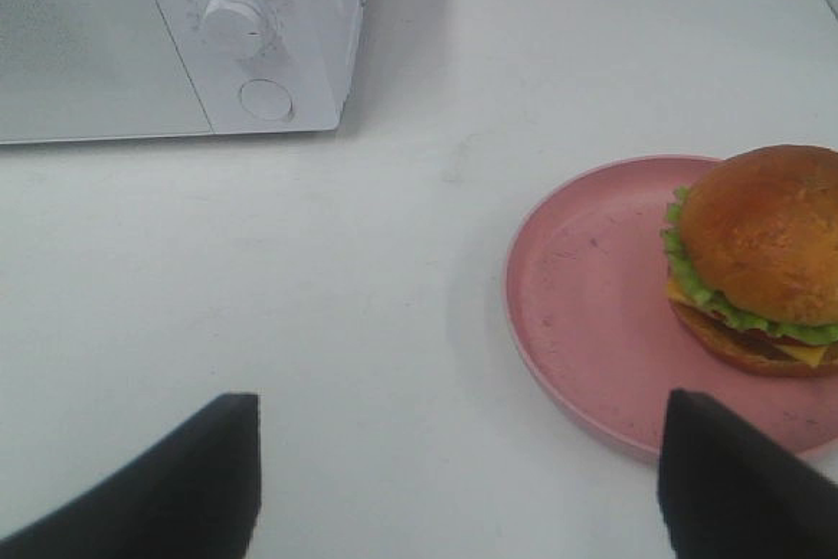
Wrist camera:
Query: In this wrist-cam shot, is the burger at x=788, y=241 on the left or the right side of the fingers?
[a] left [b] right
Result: b
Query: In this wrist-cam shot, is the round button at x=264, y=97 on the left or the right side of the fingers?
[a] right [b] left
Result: b
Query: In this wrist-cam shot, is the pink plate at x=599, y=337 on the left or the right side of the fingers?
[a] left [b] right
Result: b
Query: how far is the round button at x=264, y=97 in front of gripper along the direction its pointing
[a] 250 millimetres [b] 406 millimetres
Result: b
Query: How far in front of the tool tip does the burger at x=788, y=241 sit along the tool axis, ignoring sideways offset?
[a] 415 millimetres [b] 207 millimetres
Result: b
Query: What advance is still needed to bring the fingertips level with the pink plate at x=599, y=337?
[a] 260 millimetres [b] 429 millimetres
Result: a
